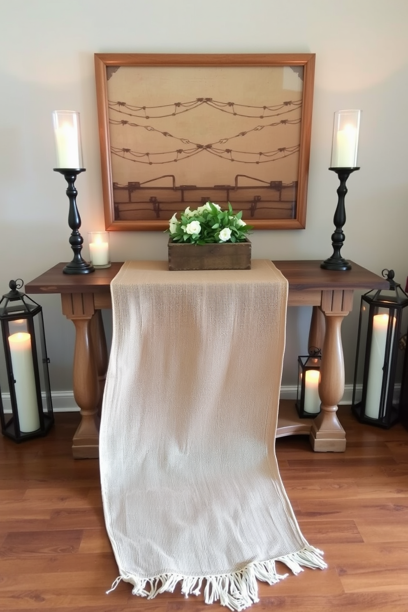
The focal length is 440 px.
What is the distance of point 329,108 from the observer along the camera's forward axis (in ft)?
6.34

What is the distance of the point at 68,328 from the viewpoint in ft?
6.99

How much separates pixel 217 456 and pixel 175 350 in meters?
0.46

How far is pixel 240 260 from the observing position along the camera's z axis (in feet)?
5.67

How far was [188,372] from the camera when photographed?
1673mm

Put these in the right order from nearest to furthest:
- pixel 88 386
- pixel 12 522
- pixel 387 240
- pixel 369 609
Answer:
1. pixel 369 609
2. pixel 12 522
3. pixel 88 386
4. pixel 387 240

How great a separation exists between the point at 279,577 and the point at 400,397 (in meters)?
1.19

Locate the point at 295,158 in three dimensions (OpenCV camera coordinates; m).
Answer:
(0.41, -0.66, 1.96)

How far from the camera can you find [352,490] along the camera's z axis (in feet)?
5.38

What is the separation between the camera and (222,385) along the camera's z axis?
169 cm

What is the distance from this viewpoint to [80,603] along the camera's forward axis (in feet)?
3.96

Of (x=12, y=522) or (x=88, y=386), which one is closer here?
(x=12, y=522)

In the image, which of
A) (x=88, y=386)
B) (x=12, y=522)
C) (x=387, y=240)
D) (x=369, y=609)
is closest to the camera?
(x=369, y=609)

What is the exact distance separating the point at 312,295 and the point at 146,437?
2.76 ft

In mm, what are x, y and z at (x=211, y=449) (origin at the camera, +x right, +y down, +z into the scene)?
(28, 562, 1726)

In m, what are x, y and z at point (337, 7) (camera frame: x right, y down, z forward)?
(0.55, -1.24, 1.83)

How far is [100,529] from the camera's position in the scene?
146 centimetres

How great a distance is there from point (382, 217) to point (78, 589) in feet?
6.21

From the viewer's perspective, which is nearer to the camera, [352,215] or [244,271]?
[244,271]

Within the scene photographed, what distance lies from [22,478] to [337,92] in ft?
6.80

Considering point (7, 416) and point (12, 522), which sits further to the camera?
point (7, 416)

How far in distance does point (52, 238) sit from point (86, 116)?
55 centimetres

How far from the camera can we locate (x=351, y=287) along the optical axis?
165 centimetres
